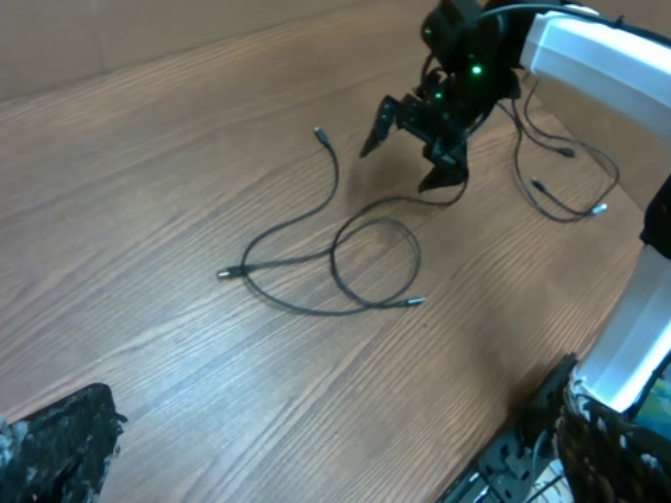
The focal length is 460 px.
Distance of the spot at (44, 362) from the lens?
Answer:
496 millimeters
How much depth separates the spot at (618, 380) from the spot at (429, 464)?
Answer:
129 millimeters
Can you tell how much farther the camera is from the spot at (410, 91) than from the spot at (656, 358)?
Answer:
434 millimeters
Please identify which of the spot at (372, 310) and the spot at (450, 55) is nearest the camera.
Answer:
the spot at (450, 55)
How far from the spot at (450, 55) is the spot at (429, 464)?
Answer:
495 millimeters
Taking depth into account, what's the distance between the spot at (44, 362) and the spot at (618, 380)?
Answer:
598 millimeters
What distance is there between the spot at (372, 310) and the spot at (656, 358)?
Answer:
332 millimeters
